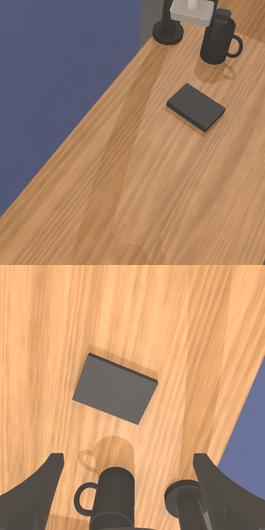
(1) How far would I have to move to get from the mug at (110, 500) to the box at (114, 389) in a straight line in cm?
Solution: 18.6cm or so.
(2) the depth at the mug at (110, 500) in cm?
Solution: Estimated at 41.2cm.
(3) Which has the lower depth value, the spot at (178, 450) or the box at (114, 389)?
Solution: The box at (114, 389) is in front.
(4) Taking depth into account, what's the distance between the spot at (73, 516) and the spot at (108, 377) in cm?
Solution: Straight line: 34.2cm.
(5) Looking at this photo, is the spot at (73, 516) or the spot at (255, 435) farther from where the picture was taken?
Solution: The spot at (255, 435) sits farther back.
